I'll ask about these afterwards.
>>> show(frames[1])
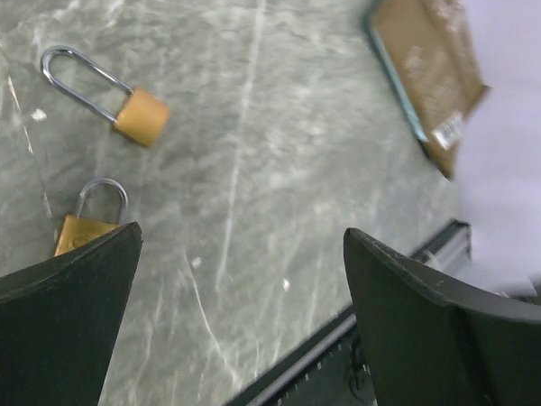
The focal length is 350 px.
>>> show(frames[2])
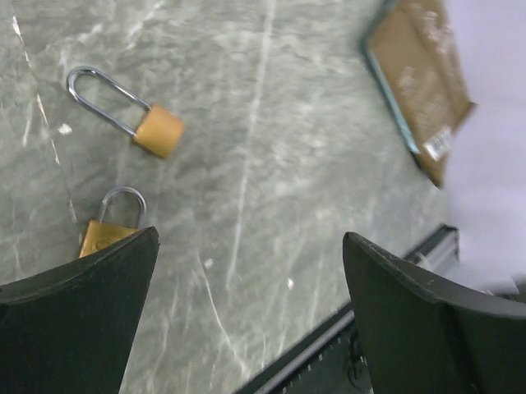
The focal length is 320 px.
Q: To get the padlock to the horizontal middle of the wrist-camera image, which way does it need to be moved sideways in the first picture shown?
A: right
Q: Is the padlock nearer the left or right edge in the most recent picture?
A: left
